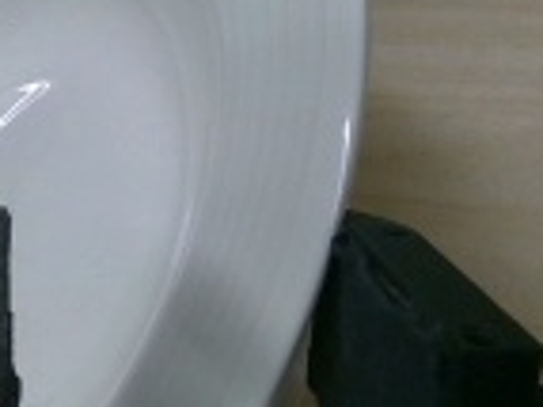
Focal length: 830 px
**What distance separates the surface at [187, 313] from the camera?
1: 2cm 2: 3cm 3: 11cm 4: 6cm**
3: 11cm

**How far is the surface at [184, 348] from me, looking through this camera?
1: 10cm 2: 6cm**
1: 10cm

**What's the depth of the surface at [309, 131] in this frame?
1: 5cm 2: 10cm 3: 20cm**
2: 10cm

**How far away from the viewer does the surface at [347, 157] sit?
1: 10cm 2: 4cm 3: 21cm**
1: 10cm

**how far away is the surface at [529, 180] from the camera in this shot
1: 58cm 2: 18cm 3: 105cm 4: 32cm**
2: 18cm

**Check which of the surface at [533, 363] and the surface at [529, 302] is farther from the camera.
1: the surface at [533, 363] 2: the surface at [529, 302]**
2: the surface at [529, 302]

